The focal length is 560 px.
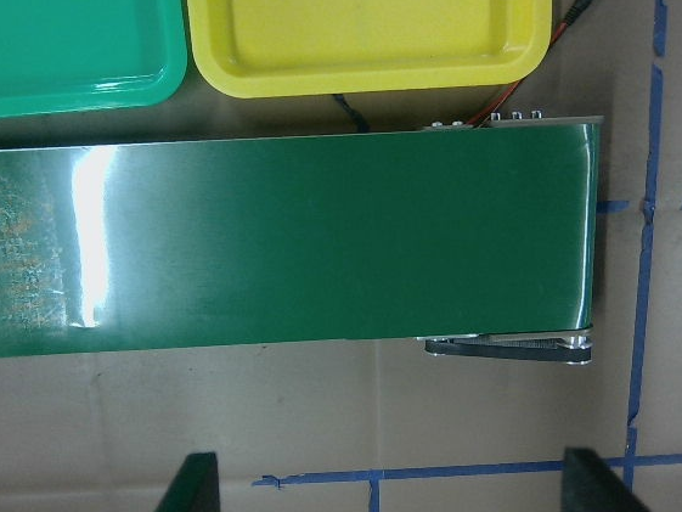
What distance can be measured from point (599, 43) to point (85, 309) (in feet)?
1.459

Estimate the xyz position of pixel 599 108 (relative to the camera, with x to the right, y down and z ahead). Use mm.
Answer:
(211, -120, 455)

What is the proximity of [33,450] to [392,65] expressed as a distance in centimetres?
46.0

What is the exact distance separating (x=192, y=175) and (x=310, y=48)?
14.2cm

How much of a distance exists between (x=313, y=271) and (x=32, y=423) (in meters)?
0.308

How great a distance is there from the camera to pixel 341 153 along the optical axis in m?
0.387

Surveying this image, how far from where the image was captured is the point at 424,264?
40.5 centimetres

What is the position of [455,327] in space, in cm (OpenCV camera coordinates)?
(8.5, 5.3, 41.5)

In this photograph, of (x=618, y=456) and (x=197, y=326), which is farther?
(x=618, y=456)

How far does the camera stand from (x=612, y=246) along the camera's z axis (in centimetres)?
47.9

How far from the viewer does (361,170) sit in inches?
15.35

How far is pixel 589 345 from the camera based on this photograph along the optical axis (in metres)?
0.428

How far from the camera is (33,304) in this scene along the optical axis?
407 mm

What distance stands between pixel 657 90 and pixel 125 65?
42.5 centimetres

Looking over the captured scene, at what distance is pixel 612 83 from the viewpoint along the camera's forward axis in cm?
45.0

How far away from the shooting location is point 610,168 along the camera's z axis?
0.465 metres

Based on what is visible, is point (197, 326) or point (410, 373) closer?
point (197, 326)

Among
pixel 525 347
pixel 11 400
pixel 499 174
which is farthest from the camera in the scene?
pixel 11 400

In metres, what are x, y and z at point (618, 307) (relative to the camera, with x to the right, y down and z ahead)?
(0.244, 0.045, 0.491)

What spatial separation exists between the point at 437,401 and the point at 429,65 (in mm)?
290

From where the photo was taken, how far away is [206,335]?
0.414 metres

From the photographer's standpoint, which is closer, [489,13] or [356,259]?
[356,259]

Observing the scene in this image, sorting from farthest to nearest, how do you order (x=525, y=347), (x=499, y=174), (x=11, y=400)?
(x=11, y=400) → (x=525, y=347) → (x=499, y=174)
